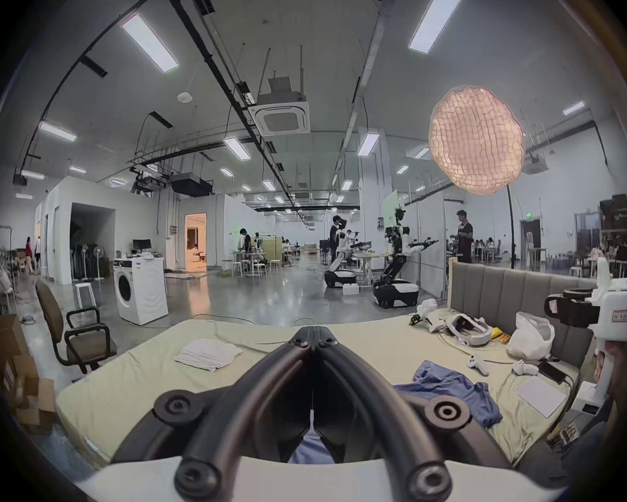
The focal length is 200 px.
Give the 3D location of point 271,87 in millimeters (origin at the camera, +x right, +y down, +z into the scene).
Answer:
(-1148, -4320, 3899)

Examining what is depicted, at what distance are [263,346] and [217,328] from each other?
400mm

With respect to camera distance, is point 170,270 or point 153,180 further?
point 170,270

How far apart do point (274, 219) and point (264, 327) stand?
7.295 metres

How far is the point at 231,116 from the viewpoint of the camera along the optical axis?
4785mm

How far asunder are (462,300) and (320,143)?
7583 mm

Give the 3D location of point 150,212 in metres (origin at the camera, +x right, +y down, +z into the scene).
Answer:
(-6.415, -1.460, 5.824)

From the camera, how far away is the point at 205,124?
4977 mm

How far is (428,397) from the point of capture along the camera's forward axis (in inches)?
17.76

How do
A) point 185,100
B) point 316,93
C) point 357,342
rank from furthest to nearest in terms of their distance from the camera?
1. point 316,93
2. point 185,100
3. point 357,342

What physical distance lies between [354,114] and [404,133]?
10.907 ft

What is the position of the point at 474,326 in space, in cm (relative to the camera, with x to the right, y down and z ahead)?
(82.6, 39.7, 73.6)

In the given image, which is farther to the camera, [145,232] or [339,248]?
[145,232]

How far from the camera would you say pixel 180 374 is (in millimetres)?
564

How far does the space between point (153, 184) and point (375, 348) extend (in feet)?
26.981

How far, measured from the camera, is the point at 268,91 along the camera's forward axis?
408.6cm

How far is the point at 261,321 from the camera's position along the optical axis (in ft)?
8.073

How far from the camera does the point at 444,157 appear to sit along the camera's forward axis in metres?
1.259

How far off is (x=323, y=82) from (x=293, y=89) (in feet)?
2.745

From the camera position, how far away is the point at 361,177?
250.66 inches

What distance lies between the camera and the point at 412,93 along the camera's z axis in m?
3.848

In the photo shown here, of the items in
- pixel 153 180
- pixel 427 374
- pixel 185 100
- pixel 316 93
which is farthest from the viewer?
pixel 153 180

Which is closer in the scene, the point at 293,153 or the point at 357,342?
the point at 357,342
